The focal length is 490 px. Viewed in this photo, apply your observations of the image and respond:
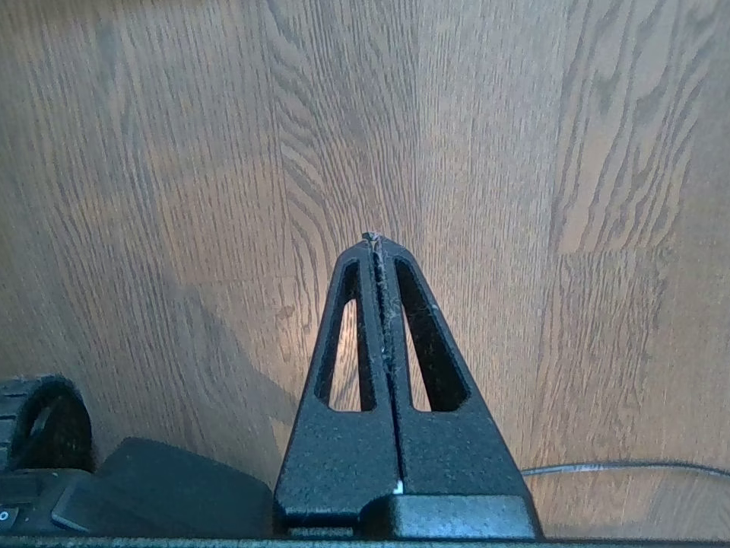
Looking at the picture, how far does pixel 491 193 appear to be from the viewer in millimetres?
461

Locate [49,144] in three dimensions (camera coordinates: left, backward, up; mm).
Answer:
(287, -425, 118)

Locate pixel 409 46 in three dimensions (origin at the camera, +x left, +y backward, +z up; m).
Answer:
(-0.036, -0.412, 0.190)

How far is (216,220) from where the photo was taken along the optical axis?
18.12 inches

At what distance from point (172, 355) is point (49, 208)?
0.189 m

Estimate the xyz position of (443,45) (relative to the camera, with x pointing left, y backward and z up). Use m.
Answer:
(-0.065, -0.414, 0.191)

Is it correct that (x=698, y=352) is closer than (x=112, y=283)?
No

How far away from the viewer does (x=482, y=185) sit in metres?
0.458

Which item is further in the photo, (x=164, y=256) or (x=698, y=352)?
(x=698, y=352)

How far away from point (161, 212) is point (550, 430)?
47.9 cm

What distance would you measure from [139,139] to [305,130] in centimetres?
15.0

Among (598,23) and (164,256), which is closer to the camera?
(598,23)

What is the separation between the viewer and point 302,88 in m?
0.421

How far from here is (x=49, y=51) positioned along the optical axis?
39.7 centimetres

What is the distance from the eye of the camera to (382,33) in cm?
40.8

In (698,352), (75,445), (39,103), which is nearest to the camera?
(39,103)

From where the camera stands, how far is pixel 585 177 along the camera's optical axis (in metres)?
0.461

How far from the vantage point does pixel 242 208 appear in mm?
457

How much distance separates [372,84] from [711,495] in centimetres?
63.0

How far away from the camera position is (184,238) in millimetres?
465

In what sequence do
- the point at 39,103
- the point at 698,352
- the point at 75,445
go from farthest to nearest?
the point at 698,352
the point at 75,445
the point at 39,103

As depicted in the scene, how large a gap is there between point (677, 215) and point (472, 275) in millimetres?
199
